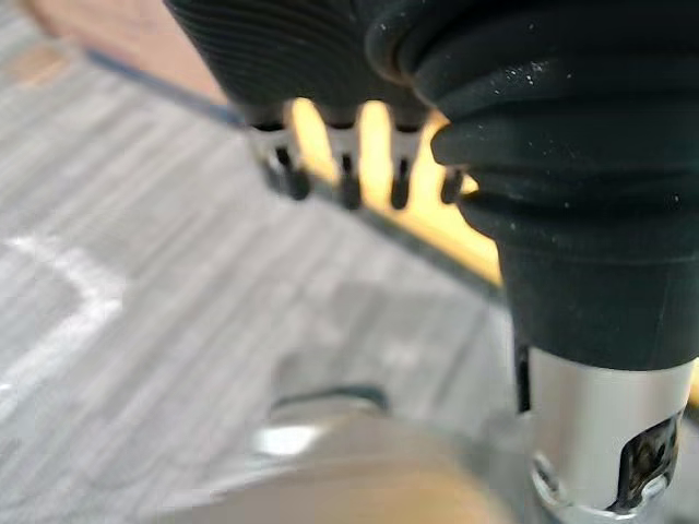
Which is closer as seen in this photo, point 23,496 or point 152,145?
point 23,496

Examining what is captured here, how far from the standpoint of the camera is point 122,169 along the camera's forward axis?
0.619 m

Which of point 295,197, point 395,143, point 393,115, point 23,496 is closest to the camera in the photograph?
point 393,115

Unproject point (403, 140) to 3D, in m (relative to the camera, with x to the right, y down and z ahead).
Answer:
(0.017, -0.055, 0.135)

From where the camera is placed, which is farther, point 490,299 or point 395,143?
point 490,299

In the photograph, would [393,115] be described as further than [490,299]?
No

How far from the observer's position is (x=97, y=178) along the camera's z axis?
0.608m

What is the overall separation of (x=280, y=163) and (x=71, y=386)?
1.770 feet

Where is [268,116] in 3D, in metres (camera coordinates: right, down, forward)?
(-0.031, -0.052, 0.109)

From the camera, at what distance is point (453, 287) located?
0.567m

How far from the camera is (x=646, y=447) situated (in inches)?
2.76

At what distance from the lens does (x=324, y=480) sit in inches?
6.28

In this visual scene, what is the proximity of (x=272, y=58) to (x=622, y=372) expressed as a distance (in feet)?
0.336

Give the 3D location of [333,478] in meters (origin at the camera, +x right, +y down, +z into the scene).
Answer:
(-0.013, 0.099, 0.162)

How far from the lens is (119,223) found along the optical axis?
57.6 cm

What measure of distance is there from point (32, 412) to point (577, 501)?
644 millimetres

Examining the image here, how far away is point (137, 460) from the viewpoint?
44.3cm

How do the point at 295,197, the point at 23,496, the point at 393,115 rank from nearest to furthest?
the point at 393,115
the point at 295,197
the point at 23,496

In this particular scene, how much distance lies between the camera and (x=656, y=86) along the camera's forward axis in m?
0.041

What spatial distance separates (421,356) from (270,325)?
0.797 ft

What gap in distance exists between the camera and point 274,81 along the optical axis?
0.091m

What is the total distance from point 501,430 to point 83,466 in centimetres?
57.7

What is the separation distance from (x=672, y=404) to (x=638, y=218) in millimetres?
43
